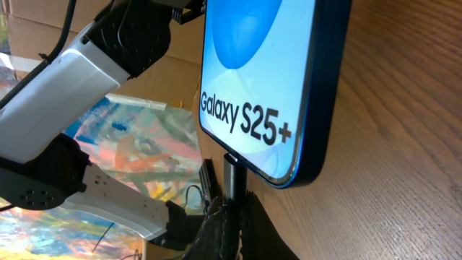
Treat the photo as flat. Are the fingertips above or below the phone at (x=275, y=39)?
below
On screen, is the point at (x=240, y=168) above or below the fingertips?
above
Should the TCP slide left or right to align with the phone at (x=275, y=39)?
right
